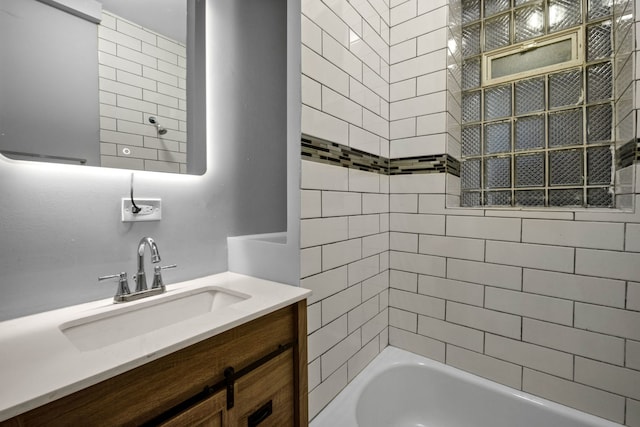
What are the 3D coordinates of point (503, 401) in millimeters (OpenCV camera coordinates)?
(840, 861, 1315)

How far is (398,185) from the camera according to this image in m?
1.62

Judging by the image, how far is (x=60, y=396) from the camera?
19.6 inches

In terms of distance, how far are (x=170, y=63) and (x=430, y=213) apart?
4.55 ft

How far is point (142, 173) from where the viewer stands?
1067 millimetres

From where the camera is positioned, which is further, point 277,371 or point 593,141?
point 593,141

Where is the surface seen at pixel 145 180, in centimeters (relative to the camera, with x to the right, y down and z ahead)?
(-65, -12, 108)

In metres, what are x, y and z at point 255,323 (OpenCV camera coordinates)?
(-0.20, 0.33, 0.87)

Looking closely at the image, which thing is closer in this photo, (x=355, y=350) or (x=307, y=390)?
(x=307, y=390)

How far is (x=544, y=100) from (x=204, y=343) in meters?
1.83

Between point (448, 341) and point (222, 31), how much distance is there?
74.6 inches

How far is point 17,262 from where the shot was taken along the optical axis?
81 centimetres

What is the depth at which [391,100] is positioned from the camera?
64.0 inches

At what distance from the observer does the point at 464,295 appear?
4.75ft

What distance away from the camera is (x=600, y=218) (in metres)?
1.13

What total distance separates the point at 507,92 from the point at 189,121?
1626 mm

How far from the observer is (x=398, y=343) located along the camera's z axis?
1.67 m

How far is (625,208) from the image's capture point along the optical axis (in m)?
1.12

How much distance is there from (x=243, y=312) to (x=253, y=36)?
4.55 feet

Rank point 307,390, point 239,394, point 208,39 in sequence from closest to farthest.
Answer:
1. point 239,394
2. point 307,390
3. point 208,39

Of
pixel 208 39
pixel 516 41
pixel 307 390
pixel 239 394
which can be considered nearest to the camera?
pixel 239 394

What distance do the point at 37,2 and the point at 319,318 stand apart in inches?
54.7

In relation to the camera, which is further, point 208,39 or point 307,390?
point 208,39
